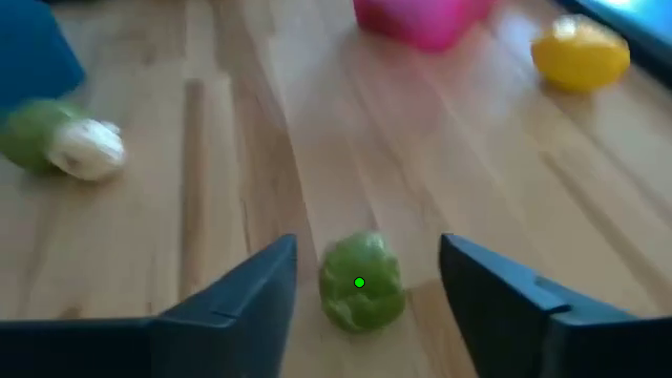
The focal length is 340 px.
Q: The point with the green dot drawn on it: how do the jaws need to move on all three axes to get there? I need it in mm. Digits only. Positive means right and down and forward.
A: [-2, +43, +41]
